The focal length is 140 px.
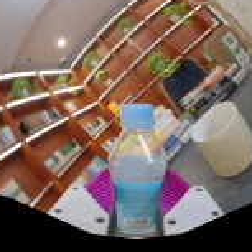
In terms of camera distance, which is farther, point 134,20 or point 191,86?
point 134,20

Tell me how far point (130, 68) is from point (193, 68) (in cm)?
157.4

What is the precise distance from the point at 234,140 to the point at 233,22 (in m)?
0.46

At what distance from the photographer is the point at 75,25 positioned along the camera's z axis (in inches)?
68.67

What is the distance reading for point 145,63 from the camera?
2277mm

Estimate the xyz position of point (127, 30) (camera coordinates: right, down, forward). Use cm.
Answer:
(-0.1, -159.2, 203.6)

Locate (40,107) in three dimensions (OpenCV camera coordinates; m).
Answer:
(-1.229, -0.217, 1.778)

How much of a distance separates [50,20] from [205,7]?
189.1 centimetres

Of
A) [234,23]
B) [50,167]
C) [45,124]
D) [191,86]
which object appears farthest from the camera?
[45,124]

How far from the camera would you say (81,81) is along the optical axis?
2592mm

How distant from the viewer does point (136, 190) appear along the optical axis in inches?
4.06

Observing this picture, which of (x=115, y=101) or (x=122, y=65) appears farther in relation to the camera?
(x=115, y=101)

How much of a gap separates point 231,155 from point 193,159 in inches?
5.53

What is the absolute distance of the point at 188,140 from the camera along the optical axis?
35.6cm

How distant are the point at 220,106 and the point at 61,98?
2379 mm

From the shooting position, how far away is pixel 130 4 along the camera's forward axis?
71.40 inches

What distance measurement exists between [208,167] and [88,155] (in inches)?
76.08

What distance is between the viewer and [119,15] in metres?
1.96

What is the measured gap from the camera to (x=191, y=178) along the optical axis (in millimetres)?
239

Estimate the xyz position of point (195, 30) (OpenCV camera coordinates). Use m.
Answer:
(1.173, -1.613, 1.849)

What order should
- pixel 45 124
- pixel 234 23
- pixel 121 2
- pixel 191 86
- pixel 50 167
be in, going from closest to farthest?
pixel 234 23 < pixel 191 86 < pixel 50 167 < pixel 45 124 < pixel 121 2

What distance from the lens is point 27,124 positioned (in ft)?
4.31
